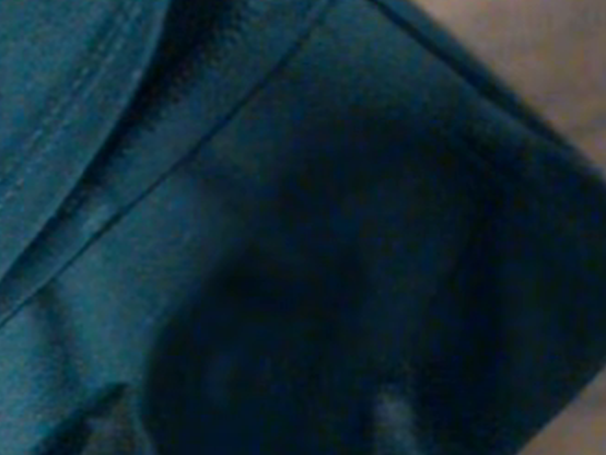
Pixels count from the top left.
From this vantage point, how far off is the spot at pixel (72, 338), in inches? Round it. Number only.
4
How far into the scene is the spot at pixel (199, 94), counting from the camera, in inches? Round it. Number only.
4
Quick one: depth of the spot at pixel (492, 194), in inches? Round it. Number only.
4
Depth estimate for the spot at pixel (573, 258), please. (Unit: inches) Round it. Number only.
4
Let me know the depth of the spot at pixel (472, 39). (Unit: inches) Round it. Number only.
4
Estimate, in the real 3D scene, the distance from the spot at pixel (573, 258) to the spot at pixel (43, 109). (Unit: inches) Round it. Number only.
4
